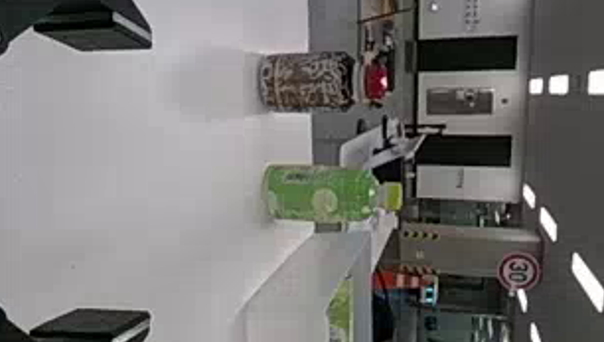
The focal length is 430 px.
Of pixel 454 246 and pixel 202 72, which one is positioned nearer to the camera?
pixel 202 72

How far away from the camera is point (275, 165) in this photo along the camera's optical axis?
509 millimetres

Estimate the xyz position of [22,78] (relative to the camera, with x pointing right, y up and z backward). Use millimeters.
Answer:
(-133, 45, -220)

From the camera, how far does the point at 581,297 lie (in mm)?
4858

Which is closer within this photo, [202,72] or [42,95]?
[42,95]

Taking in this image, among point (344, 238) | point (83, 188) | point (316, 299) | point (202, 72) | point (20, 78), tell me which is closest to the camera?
point (20, 78)

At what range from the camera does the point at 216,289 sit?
1.283 ft

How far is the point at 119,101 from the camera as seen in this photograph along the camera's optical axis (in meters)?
0.28

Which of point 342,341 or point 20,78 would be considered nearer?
point 20,78

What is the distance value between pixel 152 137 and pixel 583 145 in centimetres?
596.4

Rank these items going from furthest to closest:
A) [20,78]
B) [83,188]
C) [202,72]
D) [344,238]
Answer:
[344,238]
[202,72]
[83,188]
[20,78]

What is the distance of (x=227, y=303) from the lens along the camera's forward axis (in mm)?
412

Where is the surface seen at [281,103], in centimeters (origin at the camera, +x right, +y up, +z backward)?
(-2.1, 7.2, -46.7)

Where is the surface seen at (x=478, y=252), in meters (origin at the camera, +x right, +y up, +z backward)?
(3.155, -1.447, -7.304)

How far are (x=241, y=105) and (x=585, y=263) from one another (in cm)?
573.9

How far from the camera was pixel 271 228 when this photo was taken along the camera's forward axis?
50.7 centimetres

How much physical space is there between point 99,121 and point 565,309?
664.9 cm

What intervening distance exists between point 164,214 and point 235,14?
20.5 cm

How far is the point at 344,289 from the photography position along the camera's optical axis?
67.7 centimetres

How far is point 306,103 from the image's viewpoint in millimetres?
457

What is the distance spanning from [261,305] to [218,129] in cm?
18.3

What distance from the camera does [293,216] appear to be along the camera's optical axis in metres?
0.48

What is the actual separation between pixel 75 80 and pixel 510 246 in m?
7.97
